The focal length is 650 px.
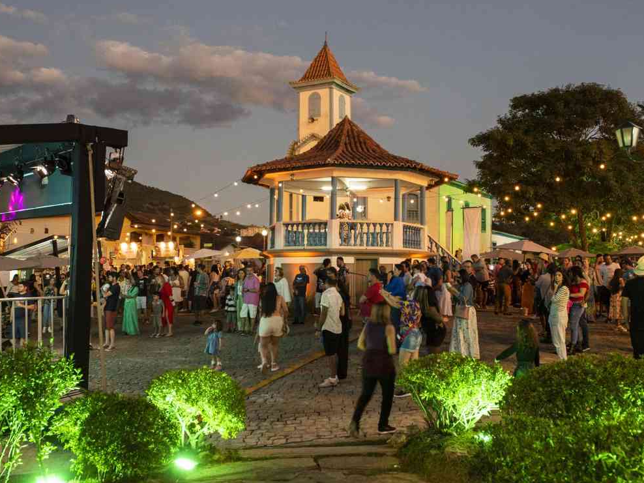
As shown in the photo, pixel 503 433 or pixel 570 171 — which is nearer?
pixel 503 433

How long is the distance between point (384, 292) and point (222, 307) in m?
18.2

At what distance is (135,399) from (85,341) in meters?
1.50

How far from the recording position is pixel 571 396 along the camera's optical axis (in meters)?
5.50

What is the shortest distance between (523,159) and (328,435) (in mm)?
25904

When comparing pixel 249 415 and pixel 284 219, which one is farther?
pixel 284 219

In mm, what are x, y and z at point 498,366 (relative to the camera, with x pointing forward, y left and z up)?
(6990, -1891, -1336)

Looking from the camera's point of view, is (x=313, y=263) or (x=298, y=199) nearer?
(x=313, y=263)

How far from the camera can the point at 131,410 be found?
5479mm

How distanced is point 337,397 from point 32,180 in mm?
5167

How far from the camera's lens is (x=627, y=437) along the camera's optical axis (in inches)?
126

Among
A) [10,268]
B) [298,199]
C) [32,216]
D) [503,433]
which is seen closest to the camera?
[503,433]

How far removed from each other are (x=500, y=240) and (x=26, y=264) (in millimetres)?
40192

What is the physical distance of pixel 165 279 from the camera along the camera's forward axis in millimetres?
18656

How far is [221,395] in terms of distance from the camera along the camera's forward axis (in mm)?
6228

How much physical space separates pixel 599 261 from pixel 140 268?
856 inches

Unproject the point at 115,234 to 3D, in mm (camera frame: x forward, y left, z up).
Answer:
(8481, 2722, 95)

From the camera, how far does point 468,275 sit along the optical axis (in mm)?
15322

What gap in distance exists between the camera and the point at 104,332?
58.5ft

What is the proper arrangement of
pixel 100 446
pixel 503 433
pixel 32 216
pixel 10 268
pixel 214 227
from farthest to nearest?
pixel 214 227 > pixel 10 268 > pixel 32 216 > pixel 100 446 > pixel 503 433

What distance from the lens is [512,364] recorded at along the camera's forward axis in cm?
1196

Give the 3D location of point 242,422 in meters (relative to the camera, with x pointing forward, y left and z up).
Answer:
(6.49, 0.79, -1.81)

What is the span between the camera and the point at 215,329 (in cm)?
1181
